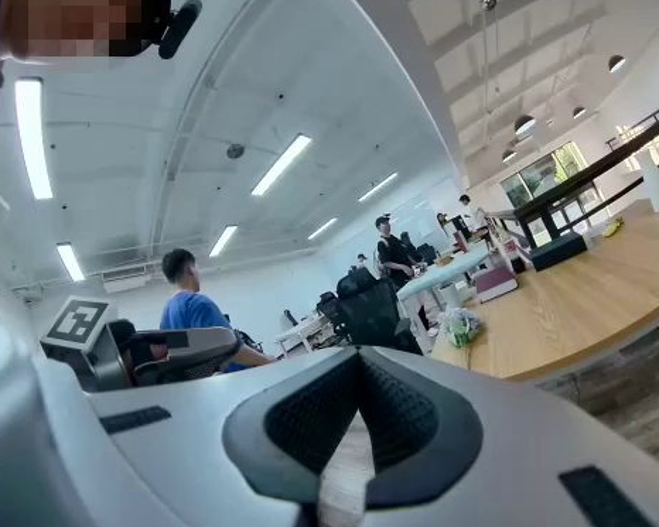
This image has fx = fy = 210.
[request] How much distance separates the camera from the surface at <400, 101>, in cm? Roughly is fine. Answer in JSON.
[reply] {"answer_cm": 336}
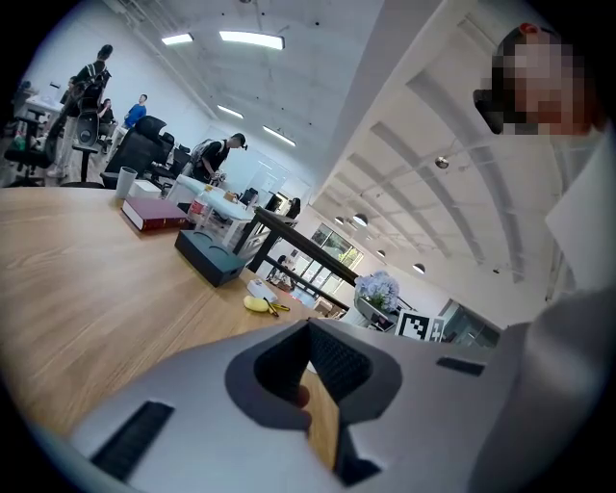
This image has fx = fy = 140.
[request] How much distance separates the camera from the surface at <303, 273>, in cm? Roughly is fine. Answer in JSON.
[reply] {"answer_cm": 859}
